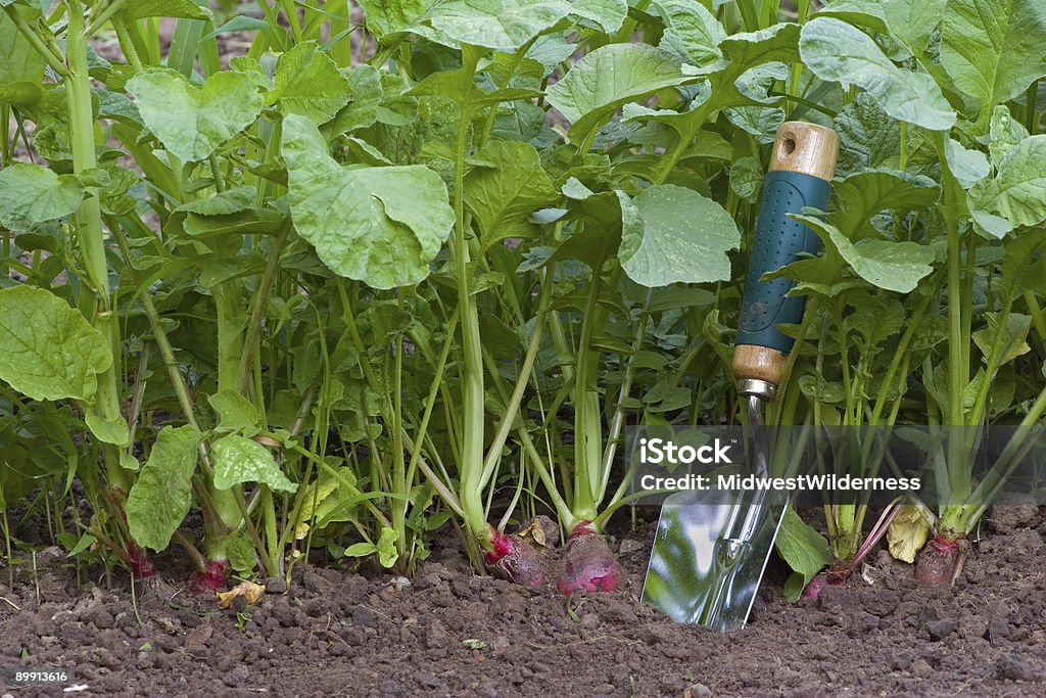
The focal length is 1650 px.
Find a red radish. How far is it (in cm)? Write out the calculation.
Location: (589, 563)
Endpoints: (580, 522), (595, 591)
Size in pixels = √((595 - 580)² + (591 - 522)²) = 71 px
True size ≈ 3.9 cm
Depth = focal length × true size / size in pixels = 1650 × 3.9 / 71 = 90.6 cm
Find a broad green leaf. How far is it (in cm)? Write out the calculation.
Location: (365, 212)
Endpoints: (284, 157), (432, 258)
Size in pixels = √((432 - 284)² + (258 - 157)²) = 179 px
True size ≈ 8.6 cm
Depth = focal length × true size / size in pixels = 1650 × 8.6 / 179 = 79.3 cm
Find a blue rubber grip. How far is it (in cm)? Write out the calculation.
Location: (777, 256)
Endpoints: (758, 345), (796, 172)
Size in pixels = √((796 - 758)² + (345 - 172)²) = 177 px
True size ≈ 10.0 cm
Depth = focal length × true size / size in pixels = 1650 × 10.0 / 177 = 93.2 cm
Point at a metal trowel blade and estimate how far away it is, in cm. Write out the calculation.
Location: (710, 557)
Endpoints: (672, 619), (770, 491)
Size in pixels = √((770 - 672)² + (619 - 491)²) = 161 px
True size ≈ 9.3 cm
Depth = focal length × true size / size in pixels = 1650 × 9.3 / 161 = 95.3 cm
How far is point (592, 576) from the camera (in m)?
0.93
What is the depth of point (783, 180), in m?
0.92
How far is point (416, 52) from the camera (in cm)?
96.2
